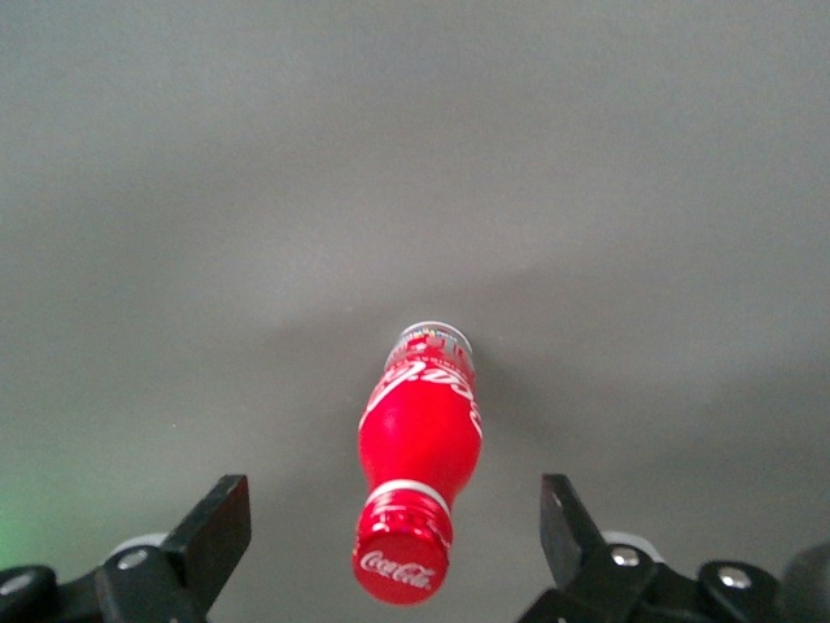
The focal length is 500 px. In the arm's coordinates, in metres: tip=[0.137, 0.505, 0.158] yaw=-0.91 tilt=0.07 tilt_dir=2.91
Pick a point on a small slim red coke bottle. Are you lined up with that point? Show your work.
Small slim red coke bottle: pixel (419, 431)
Spot straight below the gripper: (389, 483)
Offset right in the picture ~ 0.008 m
Offset up in the picture ~ 0.002 m
Picture right, in the arm's axes = (cos(yaw), sin(yaw)) = (cos(-0.91), sin(-0.91)) = (0.614, -0.790)
Picture up, in the arm's axes = (-sin(yaw), cos(yaw)) = (0.790, 0.614)
Move = offset right * picture right + offset up * picture up = 0.008 * (0.614, -0.790) + 0.002 * (0.790, 0.614) = (0.006, -0.005) m
Target = tip + move = (0.137, 0.505) + (0.006, -0.005) = (0.143, 0.500) m
Length of the move = sqrt(0.006**2 + (-0.005)**2) = 0.008 m
Lined up (within 0.02 m)? 0.008 < 0.02, so yes
